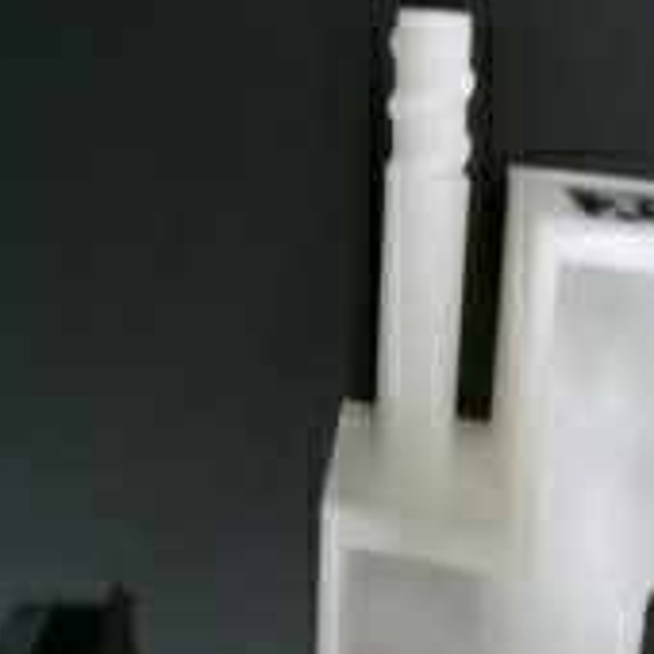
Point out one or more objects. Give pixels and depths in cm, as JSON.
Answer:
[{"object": "ribbed white post", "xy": [436, 194], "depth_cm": 10.2}, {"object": "tagged block", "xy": [640, 328], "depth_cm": 11.8}]

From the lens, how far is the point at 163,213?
0.131 meters

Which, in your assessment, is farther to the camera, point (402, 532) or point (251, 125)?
point (251, 125)

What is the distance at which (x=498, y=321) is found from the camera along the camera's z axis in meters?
0.124

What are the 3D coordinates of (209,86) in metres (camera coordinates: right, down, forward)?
(-0.024, -0.028, 0.126)

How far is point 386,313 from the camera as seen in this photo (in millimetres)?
111

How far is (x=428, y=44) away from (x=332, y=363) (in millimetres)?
46

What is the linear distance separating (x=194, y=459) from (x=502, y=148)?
0.253ft

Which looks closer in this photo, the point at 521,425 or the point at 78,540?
the point at 521,425

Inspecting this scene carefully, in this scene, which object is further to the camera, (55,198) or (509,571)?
(55,198)

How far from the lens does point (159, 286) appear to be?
0.134m

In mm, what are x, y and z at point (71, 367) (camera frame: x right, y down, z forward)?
(-58, 5, 140)

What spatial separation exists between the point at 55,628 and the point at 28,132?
0.077 metres

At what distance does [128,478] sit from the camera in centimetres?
14.2

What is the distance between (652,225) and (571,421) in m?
0.036

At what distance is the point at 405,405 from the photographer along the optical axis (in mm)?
110

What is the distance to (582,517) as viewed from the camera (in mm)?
126

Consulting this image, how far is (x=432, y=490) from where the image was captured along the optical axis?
0.108m
